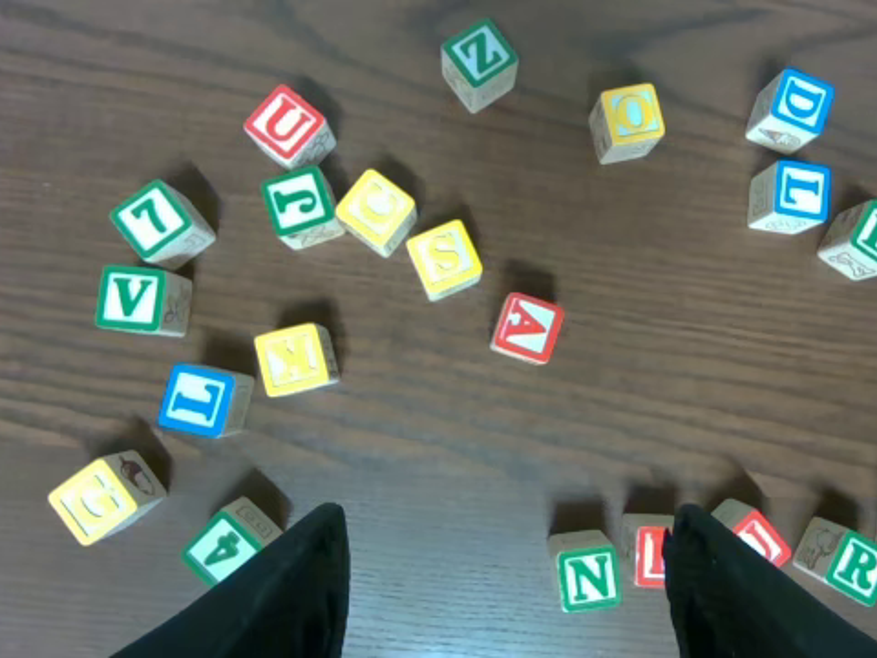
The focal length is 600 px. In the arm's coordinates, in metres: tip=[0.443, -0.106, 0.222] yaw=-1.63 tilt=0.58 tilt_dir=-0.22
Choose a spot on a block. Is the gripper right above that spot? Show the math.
Block: at (106, 496)
Spot straight below the gripper: (456, 438)
Offset right in the picture ~ -0.164 m
Offset up in the picture ~ -0.025 m
Picture right, in the arm's axes = (cos(yaw), sin(yaw)) = (cos(-1.63), sin(-1.63)) = (-0.059, -0.998)
Picture up, in the arm's axes = (-sin(yaw), cos(yaw)) = (0.998, -0.059)
Move = offset right * picture right + offset up * picture up = -0.164 * (-0.059, -0.998) + (-0.025) * (0.998, -0.059) = (-0.015, 0.165) m
Goal = tip + move = (0.443, -0.106) + (-0.015, 0.165) = (0.428, 0.059) m
Length of the move = sqrt((-0.015)**2 + 0.165**2) = 0.166 m
Lined up (within 0.02 m)? 0.166 >= 0.02, so no
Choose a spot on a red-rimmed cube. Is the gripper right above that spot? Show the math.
Red-rimmed cube: at (285, 127)
Spot straight below the gripper: (456, 438)
Offset right in the picture ~ -0.088 m
Offset up in the picture ~ 0.155 m
Picture right, in the arm's axes = (cos(yaw), sin(yaw)) = (cos(-1.63), sin(-1.63)) = (-0.059, -0.998)
Picture up, in the arm's axes = (-sin(yaw), cos(yaw)) = (0.998, -0.059)
Move = offset right * picture right + offset up * picture up = -0.088 * (-0.059, -0.998) + 0.155 * (0.998, -0.059) = (0.160, 0.079) m
Goal = tip + move = (0.443, -0.106) + (0.160, 0.079) = (0.603, -0.027) m
Length of the move = sqrt(0.160**2 + 0.079**2) = 0.178 m
Lined up (within 0.02 m)? 0.178 >= 0.02, so no
